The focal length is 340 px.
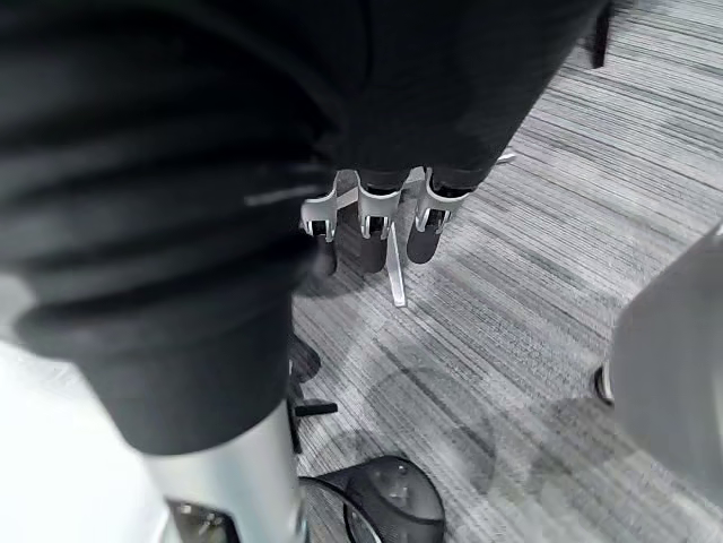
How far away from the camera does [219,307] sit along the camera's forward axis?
2.19 inches

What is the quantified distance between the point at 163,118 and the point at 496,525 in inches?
24.17

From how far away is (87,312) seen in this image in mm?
48

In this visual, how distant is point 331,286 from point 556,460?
0.470m

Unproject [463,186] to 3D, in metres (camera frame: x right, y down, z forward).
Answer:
(0.037, -0.033, 0.112)

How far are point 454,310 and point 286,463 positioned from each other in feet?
1.773

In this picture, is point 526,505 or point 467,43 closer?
point 467,43

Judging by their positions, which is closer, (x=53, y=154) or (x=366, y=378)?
(x=53, y=154)

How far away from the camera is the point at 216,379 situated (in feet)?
0.199

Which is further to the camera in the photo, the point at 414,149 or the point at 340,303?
the point at 340,303

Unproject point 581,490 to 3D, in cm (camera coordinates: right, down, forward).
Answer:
(30.3, 27.0, 44.7)

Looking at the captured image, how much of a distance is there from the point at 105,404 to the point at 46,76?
0.050 metres

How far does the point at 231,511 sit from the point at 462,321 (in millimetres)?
545

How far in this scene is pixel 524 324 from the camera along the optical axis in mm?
530

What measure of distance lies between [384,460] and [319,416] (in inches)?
6.12

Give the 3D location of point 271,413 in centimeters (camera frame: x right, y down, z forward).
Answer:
(-1.7, 2.7, 7.2)

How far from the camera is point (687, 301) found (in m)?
0.170

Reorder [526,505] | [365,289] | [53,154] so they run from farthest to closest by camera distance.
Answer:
[365,289] > [526,505] > [53,154]

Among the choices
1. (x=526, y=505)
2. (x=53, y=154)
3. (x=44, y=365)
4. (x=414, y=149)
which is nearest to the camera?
(x=53, y=154)

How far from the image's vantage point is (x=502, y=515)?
1.581ft

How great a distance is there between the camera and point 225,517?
0.071 metres

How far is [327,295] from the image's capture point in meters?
0.710

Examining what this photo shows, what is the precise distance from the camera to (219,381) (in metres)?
0.061
